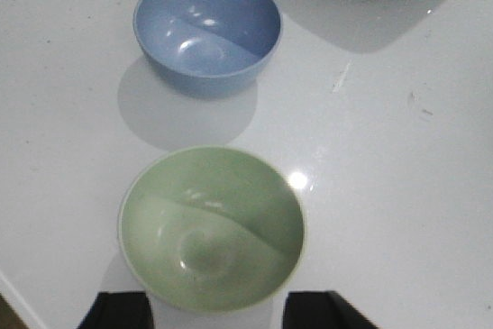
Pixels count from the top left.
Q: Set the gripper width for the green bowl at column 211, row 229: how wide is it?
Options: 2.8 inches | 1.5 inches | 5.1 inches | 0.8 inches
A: 5.1 inches
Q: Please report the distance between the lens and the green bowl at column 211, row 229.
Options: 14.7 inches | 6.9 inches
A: 14.7 inches
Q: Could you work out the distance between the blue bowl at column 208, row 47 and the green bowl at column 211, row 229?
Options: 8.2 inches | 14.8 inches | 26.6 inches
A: 8.2 inches
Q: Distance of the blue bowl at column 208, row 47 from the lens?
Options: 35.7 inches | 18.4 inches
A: 18.4 inches
